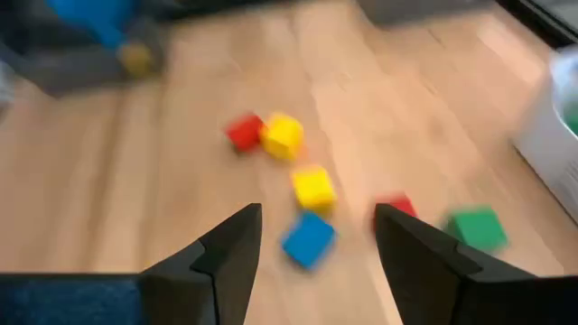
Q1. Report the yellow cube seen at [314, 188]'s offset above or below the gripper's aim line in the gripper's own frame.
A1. down 5 centimetres

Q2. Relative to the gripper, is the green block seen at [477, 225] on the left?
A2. no

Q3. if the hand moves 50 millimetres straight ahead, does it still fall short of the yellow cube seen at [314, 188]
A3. yes

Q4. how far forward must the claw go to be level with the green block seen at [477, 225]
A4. 9 centimetres

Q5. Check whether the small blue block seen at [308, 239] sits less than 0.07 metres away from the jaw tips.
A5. no

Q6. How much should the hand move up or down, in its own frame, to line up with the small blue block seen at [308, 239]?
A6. down 8 centimetres

